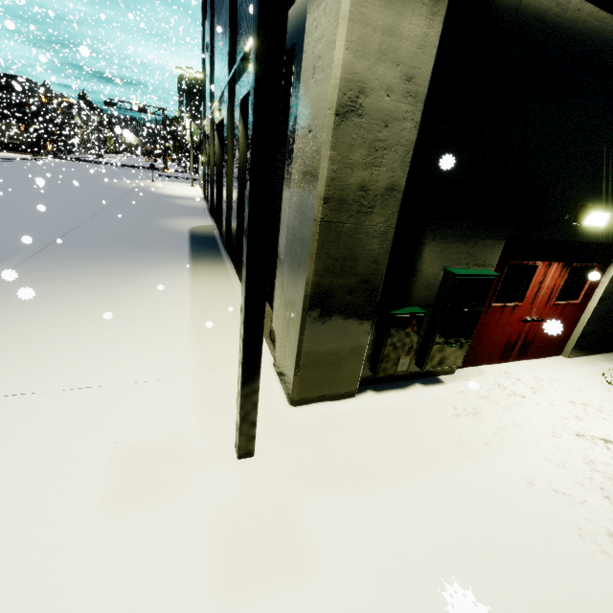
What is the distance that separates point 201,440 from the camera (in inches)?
133

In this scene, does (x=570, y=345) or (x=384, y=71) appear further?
(x=570, y=345)

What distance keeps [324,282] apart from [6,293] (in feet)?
21.3

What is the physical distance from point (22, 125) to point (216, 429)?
5935 cm

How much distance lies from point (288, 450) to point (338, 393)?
111cm

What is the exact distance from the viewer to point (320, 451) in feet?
11.2

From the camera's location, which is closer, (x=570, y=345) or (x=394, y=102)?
(x=394, y=102)

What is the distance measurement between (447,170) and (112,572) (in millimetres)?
4835

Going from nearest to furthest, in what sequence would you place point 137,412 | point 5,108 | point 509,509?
point 509,509 < point 137,412 < point 5,108

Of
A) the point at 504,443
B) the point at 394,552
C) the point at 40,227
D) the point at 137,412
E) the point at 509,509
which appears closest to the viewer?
the point at 394,552

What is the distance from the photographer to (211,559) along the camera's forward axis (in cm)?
237

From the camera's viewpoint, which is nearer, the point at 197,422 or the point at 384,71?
the point at 384,71

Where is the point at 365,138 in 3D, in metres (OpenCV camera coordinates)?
(0.55, -1.58, 2.88)

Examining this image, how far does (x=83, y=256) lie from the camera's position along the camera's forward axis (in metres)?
8.38

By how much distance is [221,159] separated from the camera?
15695mm

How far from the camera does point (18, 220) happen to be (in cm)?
1195

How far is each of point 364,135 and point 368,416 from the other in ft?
10.8

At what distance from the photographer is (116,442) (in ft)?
10.5

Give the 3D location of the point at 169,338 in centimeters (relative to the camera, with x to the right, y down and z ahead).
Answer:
(-231, 54, 514)

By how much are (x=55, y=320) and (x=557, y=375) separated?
8977mm

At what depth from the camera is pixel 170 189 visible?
2688 cm

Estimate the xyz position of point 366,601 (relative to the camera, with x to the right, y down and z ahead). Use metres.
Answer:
(0.44, 2.17, 2.25)

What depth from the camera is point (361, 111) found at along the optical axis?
9.08 feet
